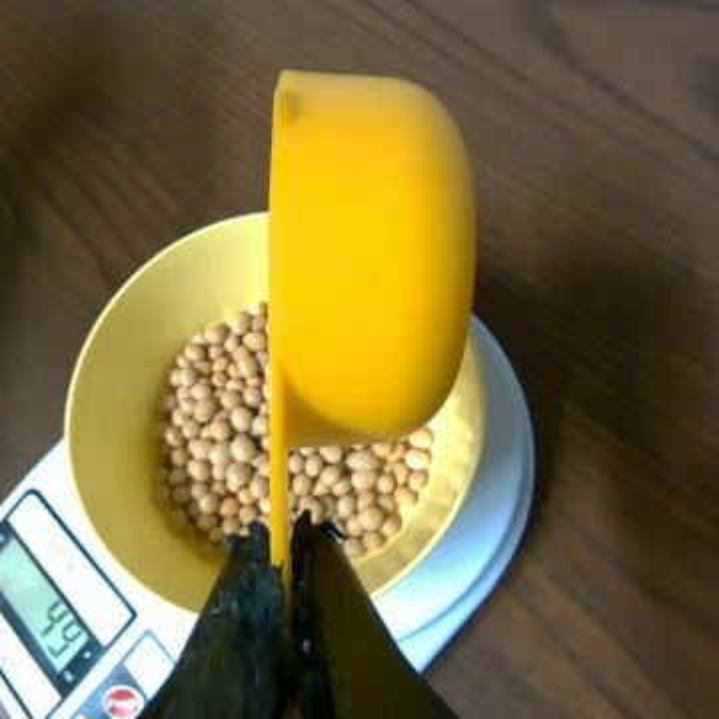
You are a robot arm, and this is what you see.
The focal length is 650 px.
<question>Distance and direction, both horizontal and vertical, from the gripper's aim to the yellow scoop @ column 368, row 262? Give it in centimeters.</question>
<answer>Right by 1.5 centimetres, up by 4.5 centimetres</answer>
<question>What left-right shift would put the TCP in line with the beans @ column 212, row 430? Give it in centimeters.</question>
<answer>Left by 1.8 centimetres</answer>
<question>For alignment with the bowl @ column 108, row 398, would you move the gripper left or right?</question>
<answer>Left</answer>
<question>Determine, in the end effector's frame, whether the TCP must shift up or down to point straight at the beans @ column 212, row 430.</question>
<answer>Down</answer>
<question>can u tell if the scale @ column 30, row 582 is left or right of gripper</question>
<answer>Left</answer>
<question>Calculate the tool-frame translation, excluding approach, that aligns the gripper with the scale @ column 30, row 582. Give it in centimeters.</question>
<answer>Left by 9.0 centimetres, down by 10.9 centimetres</answer>
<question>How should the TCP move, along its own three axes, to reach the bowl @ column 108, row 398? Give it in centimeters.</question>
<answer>Left by 5.0 centimetres, down by 2.5 centimetres, forward by 10.7 centimetres</answer>
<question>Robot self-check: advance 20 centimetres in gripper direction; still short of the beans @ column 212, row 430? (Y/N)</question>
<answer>N</answer>
